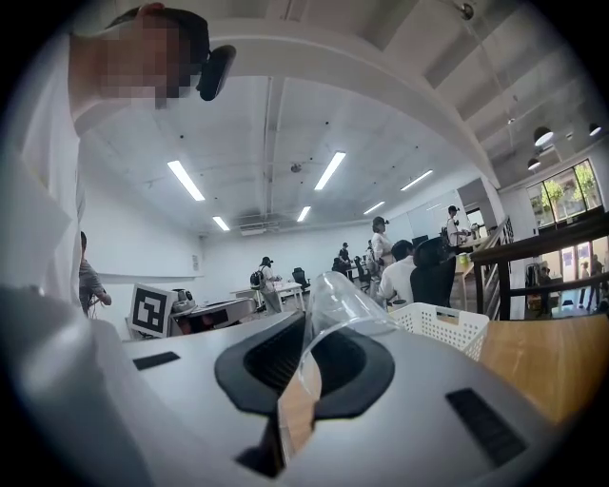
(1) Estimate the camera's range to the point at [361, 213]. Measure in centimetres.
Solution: About 570.2 cm
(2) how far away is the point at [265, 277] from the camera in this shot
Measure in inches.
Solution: About 123.5 in
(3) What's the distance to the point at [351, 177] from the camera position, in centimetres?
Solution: About 416.1 cm
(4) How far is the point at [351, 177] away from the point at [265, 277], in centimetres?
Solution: About 378.0 cm
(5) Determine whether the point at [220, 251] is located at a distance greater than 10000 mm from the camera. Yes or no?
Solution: No
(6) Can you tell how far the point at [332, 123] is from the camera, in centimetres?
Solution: About 225.6 cm
